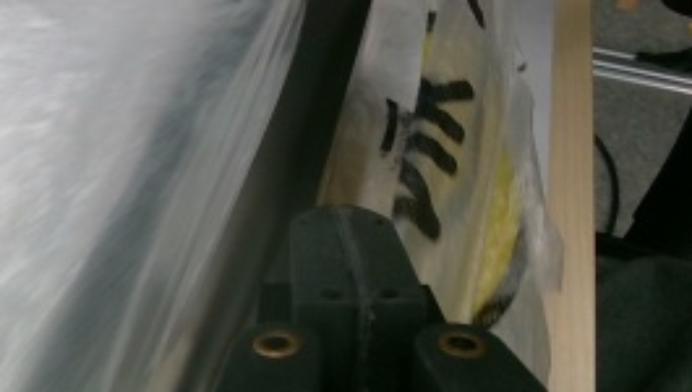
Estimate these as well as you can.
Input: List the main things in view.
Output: clear plastic, black markings, something yellow, a light wooden edge, a black gripper, grey floor, a black cable
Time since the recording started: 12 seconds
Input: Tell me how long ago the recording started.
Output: The recording started 12 seconds ago.
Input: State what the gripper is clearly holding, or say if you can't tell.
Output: I can't tell whether the gripper is holding anything, since its tips are right by the plastic but no clear grip is visible.
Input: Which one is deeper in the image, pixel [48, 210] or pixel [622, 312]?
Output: It would be pixel [622, 312].
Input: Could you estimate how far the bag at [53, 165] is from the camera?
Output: Looks like 197 mm.
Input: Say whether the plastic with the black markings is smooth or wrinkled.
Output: wrinkled
